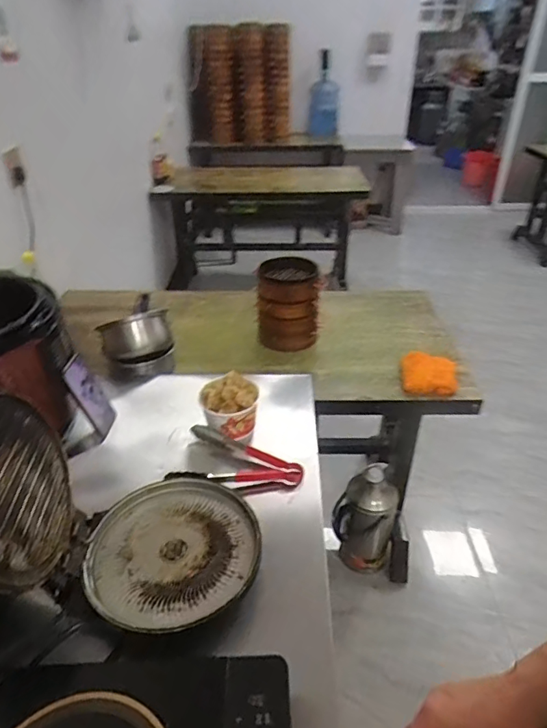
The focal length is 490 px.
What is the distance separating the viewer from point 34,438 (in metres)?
0.675

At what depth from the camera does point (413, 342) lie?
1.452 meters

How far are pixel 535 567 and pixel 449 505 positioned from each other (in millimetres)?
341

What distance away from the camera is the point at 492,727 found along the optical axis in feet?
1.371

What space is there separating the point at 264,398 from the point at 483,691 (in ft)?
2.402

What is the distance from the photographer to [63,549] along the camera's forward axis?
0.681 metres

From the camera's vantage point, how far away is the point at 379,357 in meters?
1.351

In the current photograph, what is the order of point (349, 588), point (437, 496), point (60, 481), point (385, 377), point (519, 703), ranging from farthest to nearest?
point (437, 496)
point (349, 588)
point (385, 377)
point (60, 481)
point (519, 703)

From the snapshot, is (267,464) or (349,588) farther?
(349,588)

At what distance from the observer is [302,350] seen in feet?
4.531

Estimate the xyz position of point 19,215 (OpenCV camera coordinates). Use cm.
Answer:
(-72.5, -42.6, 141.5)

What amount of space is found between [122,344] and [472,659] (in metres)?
1.273

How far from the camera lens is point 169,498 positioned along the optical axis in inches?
31.58

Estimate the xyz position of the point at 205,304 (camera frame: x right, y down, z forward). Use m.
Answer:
(-0.226, -0.198, 1.649)

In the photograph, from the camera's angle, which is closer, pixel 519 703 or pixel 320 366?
pixel 519 703

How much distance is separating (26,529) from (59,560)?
8.2 cm

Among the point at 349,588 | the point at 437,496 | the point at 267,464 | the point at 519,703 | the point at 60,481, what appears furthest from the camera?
the point at 437,496

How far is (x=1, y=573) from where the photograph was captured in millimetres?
547

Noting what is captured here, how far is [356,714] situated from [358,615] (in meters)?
0.277

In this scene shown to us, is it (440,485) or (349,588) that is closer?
(349,588)

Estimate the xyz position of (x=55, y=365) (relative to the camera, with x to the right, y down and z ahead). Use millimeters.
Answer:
(-408, 3, 926)

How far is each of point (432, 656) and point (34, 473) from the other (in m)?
1.248

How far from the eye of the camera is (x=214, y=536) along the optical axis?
739mm
